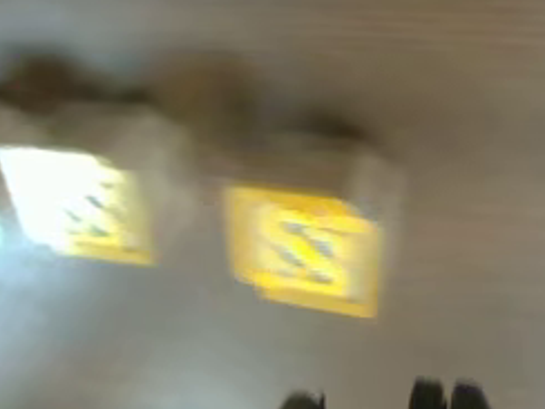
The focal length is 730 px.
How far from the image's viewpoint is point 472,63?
17.2cm

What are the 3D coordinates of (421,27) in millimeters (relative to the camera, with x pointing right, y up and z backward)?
(36, 43, -172)

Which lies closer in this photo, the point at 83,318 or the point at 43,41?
the point at 43,41

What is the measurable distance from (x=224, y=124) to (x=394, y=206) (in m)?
0.053

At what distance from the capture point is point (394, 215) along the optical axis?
203mm

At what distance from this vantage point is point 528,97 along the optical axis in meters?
0.171

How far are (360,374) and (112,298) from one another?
90 millimetres

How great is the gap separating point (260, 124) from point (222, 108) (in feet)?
0.038

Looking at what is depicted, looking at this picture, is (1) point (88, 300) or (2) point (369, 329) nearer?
(2) point (369, 329)

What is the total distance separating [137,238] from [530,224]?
0.105m

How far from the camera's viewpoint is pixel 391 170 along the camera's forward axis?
0.195 m

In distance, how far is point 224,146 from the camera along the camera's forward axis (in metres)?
0.210

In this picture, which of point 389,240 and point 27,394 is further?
point 27,394

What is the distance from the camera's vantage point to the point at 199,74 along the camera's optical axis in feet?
0.657

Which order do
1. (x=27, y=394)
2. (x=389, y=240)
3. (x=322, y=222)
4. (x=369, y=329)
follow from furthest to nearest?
(x=27, y=394) → (x=369, y=329) → (x=389, y=240) → (x=322, y=222)

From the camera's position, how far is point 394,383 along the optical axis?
0.237m

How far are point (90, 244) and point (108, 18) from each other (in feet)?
0.204

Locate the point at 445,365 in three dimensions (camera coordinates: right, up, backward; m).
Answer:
(0.055, -0.050, -0.226)

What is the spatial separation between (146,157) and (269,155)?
34 mm

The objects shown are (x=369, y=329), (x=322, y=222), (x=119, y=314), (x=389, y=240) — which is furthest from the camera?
(x=119, y=314)

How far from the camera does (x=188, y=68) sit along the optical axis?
0.200 m

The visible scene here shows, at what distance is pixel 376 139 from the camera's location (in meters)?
0.192

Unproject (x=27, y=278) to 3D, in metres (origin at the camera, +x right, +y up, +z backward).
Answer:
(-0.087, -0.026, -0.269)
